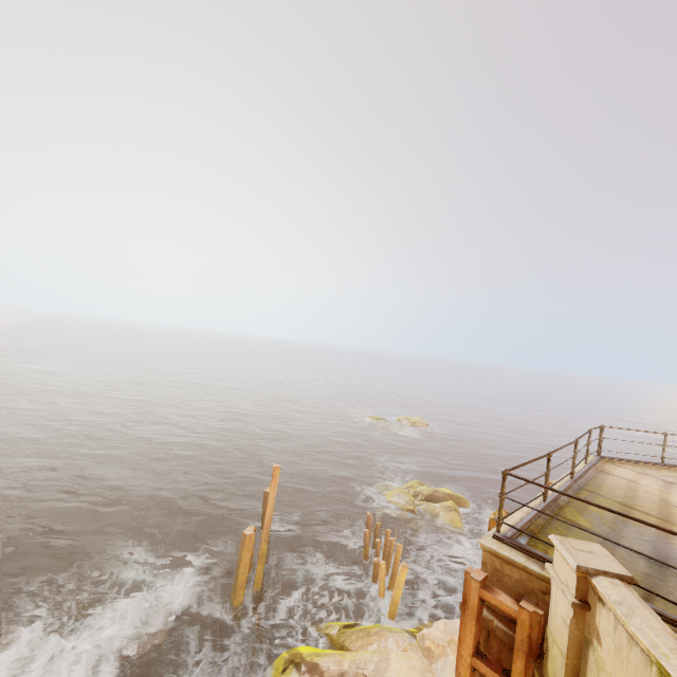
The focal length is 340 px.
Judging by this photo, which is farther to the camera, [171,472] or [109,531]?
[171,472]

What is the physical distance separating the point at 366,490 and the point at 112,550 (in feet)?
53.0

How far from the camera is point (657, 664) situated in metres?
2.51

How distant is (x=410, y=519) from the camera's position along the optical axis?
2153 cm

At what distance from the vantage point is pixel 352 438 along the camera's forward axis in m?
41.5

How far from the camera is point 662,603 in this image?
4.00m

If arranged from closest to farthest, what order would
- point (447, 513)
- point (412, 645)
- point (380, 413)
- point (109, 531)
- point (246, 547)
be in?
1. point (412, 645)
2. point (246, 547)
3. point (109, 531)
4. point (447, 513)
5. point (380, 413)

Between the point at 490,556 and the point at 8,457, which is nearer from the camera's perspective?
the point at 490,556

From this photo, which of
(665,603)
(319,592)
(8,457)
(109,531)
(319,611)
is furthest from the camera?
(8,457)

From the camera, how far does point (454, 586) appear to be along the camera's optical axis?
1702cm

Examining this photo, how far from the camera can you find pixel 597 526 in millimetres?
5812

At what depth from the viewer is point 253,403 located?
181 ft

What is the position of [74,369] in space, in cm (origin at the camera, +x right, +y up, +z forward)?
(-5229, -618, 6706)

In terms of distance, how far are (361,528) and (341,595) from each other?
6.00 meters

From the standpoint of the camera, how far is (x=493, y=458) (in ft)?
131

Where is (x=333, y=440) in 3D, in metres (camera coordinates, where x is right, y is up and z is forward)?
(-0.56, -11.98, 39.72)

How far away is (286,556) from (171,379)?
6048cm

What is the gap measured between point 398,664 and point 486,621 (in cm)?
839

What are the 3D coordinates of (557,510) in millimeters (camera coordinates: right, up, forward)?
(4040, -3164, 6230)

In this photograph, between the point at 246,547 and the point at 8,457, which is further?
the point at 8,457

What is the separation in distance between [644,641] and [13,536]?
24.6 meters

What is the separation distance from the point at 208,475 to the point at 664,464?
2663 cm

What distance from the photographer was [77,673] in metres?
10.3
